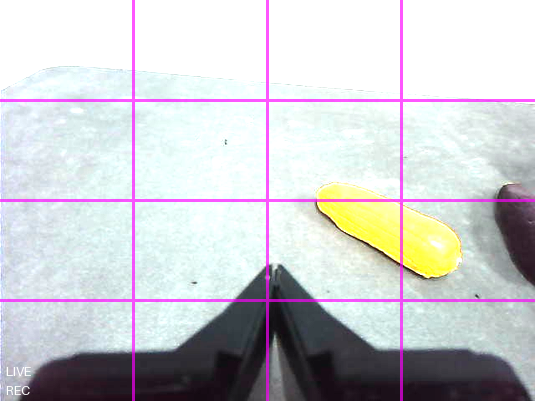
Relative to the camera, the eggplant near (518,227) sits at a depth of 345 millimeters.
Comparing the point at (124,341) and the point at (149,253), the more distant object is the point at (149,253).
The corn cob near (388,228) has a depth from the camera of 309 millimeters.
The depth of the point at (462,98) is 710 millimeters.
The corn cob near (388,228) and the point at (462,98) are 521 millimeters apart.
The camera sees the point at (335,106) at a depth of 615 millimeters.
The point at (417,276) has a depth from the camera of 307 millimeters.
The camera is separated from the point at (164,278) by 277 millimeters.
